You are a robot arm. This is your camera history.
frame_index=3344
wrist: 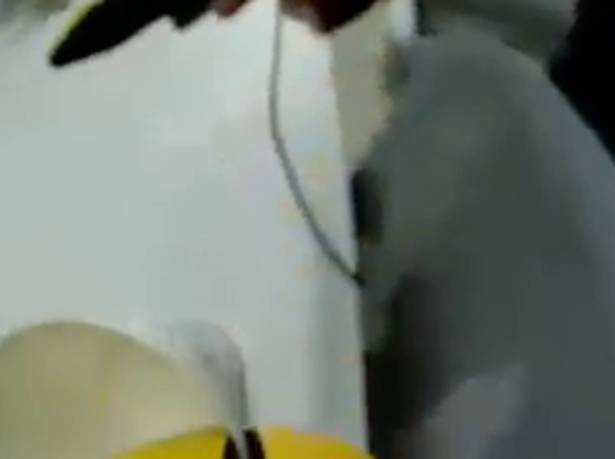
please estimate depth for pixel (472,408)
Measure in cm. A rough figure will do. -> Approximately 28 centimetres.
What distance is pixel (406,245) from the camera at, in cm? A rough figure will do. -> Approximately 38 centimetres.
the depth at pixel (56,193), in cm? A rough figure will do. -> Approximately 41 centimetres.
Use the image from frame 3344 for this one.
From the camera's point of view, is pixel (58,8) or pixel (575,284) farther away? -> Pixel (58,8).
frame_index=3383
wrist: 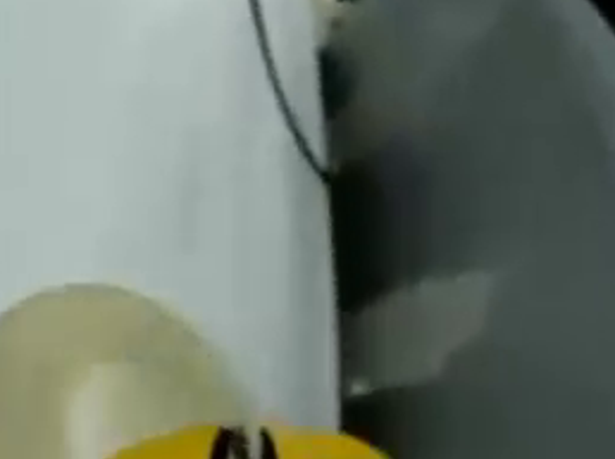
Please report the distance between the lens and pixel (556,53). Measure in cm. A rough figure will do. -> Approximately 24 centimetres.
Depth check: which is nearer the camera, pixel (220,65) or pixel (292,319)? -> Pixel (292,319).
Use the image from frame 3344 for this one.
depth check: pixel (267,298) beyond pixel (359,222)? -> No.
